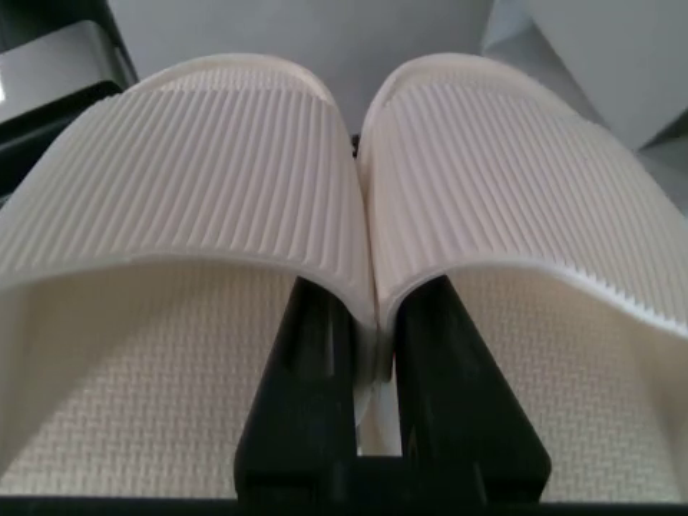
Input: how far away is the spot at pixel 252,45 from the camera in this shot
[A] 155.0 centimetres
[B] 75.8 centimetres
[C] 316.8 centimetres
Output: [B] 75.8 centimetres
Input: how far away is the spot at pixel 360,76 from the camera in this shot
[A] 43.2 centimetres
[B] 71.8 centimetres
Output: [B] 71.8 centimetres
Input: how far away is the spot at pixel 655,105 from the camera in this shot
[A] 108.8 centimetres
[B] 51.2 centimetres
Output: [B] 51.2 centimetres
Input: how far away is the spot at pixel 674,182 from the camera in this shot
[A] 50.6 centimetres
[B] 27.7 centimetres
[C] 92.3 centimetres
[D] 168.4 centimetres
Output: [A] 50.6 centimetres
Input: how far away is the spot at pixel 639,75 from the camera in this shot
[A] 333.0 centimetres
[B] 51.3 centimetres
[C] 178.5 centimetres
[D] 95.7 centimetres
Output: [B] 51.3 centimetres
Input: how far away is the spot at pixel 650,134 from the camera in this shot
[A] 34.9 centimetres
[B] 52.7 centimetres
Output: [B] 52.7 centimetres
